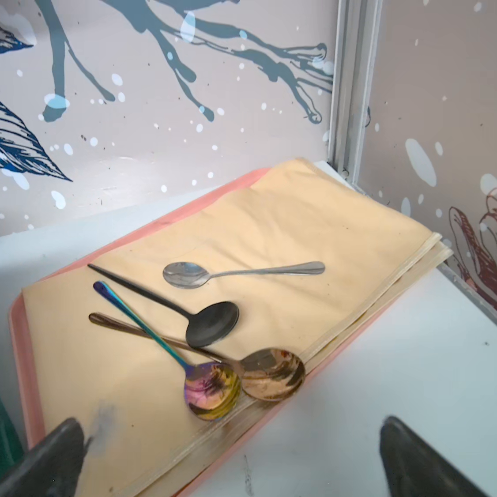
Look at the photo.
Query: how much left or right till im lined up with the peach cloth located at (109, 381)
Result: 9.7 cm to the left
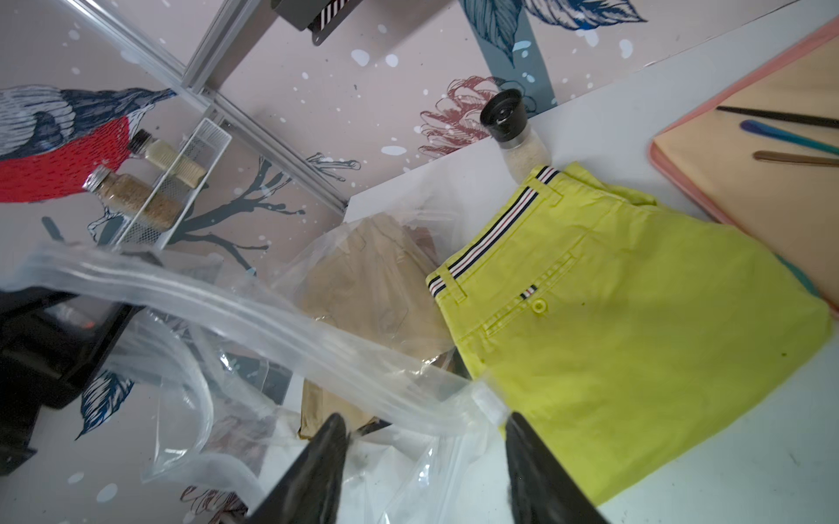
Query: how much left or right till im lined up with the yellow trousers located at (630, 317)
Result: 18.6 cm to the right
